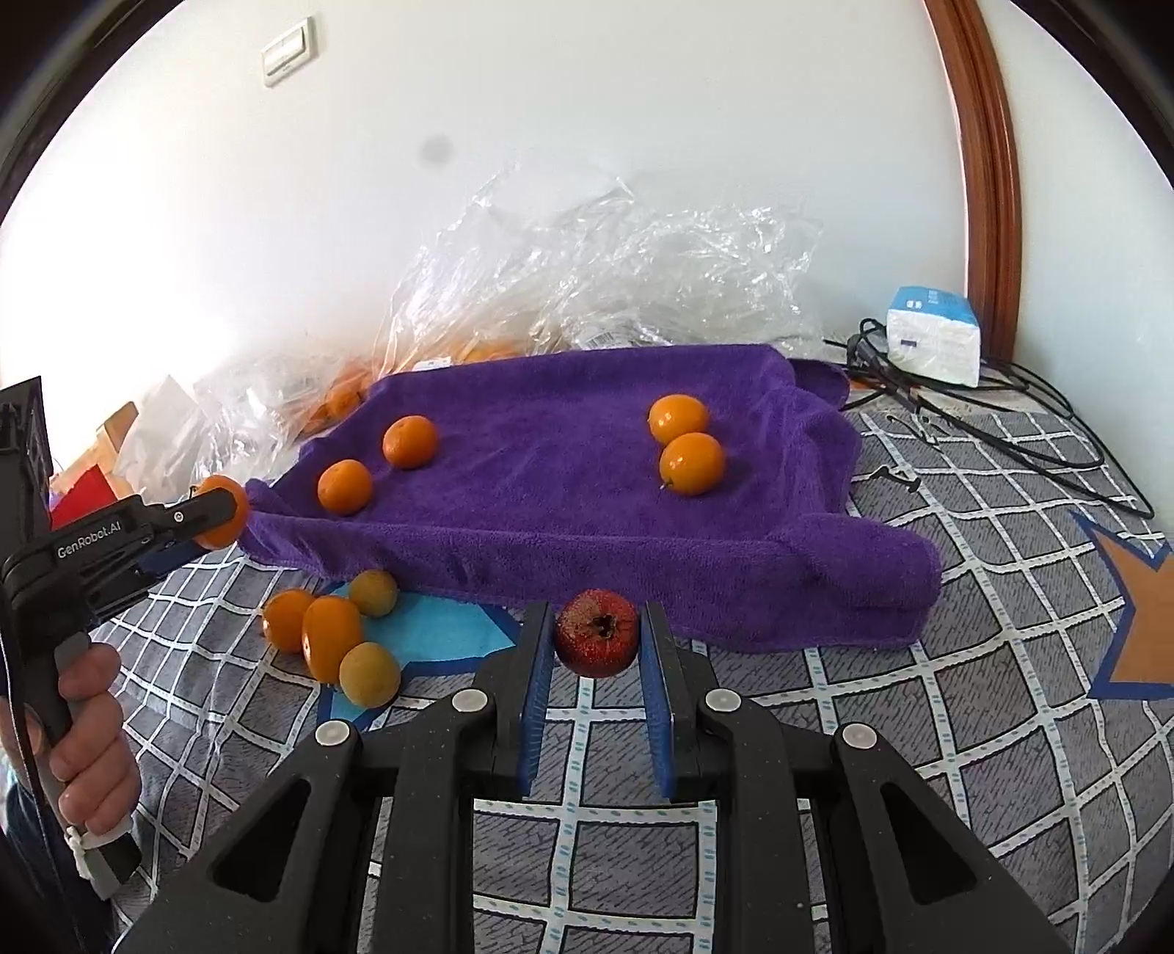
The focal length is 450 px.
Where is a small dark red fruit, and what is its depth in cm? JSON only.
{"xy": [596, 634], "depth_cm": 10.6}
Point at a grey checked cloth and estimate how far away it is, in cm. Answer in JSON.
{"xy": [605, 879], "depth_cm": 9.8}
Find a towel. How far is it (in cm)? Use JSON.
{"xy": [540, 498], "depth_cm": 24.8}
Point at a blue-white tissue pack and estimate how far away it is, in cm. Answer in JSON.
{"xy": [935, 339], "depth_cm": 27.8}
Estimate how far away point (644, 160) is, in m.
0.360
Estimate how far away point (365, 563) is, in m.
0.207
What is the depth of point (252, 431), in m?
0.363
